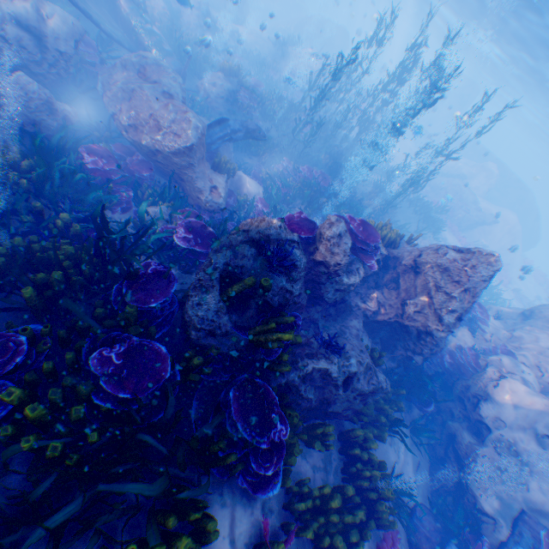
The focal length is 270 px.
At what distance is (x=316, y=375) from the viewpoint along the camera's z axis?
16.4 ft

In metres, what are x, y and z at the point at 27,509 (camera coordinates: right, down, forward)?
(-2.52, 2.40, 2.80)

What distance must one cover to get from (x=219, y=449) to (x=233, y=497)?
3.23 feet

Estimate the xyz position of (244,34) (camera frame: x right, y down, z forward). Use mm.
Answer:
(-2680, -21713, 24859)

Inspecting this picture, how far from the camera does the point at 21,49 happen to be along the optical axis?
25.2ft

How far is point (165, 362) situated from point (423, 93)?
16007mm

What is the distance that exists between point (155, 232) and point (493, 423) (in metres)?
11.4

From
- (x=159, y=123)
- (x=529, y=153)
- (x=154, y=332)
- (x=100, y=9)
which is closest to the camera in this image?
(x=154, y=332)

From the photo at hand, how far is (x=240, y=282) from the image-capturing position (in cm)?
422

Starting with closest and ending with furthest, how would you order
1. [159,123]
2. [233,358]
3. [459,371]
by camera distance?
[233,358] → [159,123] → [459,371]

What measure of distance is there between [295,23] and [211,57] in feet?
71.5

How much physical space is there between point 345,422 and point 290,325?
11.8 feet

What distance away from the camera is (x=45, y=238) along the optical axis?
5.29 meters

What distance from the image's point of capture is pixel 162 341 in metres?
4.59

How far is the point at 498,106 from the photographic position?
52.2m

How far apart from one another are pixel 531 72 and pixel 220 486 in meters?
39.5

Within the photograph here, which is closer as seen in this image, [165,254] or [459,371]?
[165,254]

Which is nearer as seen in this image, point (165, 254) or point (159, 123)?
point (165, 254)

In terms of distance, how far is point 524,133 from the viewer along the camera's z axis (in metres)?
54.9

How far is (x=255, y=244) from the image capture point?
5121mm

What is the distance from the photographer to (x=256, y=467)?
12.3ft

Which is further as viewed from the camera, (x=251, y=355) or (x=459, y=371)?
(x=459, y=371)

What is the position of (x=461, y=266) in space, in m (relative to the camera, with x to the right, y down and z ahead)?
(4.86, -0.21, 7.14)
